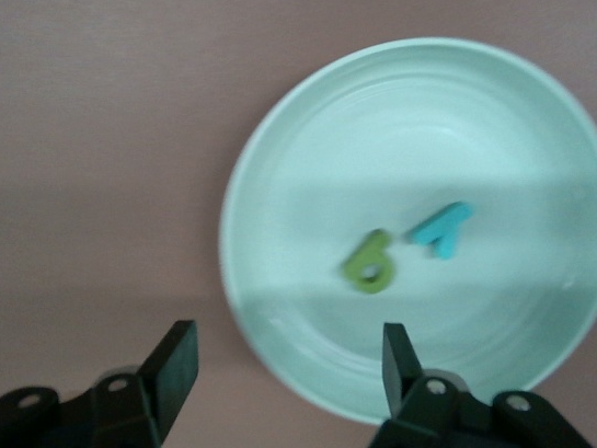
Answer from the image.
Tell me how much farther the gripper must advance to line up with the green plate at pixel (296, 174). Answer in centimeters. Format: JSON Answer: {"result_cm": 6.3}
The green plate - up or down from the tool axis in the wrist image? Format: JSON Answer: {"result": "up"}
